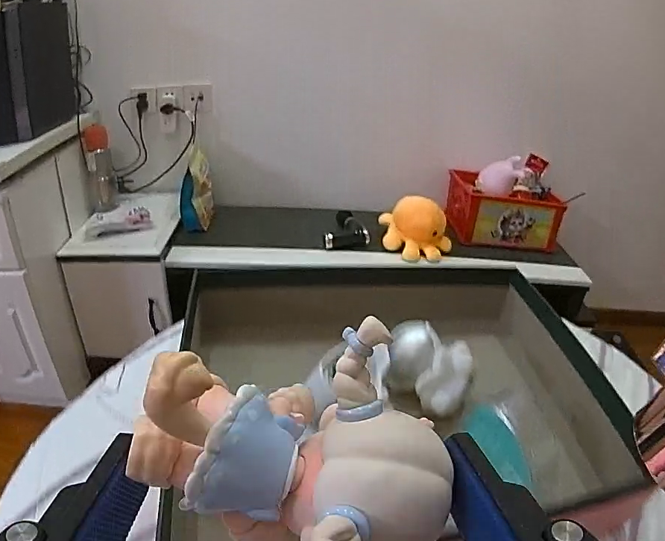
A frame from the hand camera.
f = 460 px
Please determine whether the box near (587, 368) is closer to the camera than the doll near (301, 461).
nope
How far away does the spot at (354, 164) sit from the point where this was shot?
It's about 139 centimeters away.
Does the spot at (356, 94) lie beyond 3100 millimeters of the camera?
nope
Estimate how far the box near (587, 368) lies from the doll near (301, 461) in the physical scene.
Roughly 28 centimeters in a straight line.
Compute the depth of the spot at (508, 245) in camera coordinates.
Depth: 131 centimeters.
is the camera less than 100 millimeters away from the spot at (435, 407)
nope
